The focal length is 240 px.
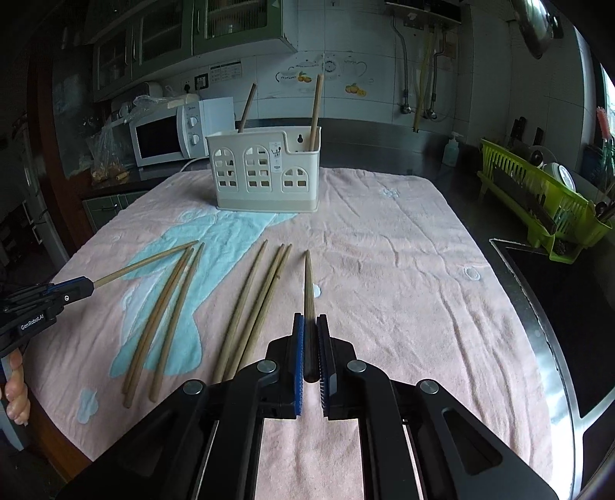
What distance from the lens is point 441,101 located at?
0.800 meters

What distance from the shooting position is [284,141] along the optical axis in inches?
12.94

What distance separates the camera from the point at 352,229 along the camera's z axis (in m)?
0.360

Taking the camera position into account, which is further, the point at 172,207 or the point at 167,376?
the point at 172,207

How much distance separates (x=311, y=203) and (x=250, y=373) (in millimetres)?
356

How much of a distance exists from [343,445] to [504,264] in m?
0.407

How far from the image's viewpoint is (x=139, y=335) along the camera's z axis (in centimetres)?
20.5

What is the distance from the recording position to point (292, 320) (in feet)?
0.760

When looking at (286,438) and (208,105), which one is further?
(208,105)

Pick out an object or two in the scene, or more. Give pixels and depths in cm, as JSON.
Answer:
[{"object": "cream holder", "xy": [265, 173], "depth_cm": 36.8}]

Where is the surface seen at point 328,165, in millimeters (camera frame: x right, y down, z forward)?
(67, -295, 684)

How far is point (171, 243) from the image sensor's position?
337 mm

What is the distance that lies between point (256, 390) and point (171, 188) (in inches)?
25.27

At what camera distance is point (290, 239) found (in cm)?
33.9

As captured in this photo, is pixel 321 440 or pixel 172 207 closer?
pixel 321 440

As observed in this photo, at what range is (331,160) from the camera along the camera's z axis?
28.64 inches

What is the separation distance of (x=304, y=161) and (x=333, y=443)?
0.363m

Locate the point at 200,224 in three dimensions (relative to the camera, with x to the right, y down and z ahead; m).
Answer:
(-0.185, -0.065, 0.380)
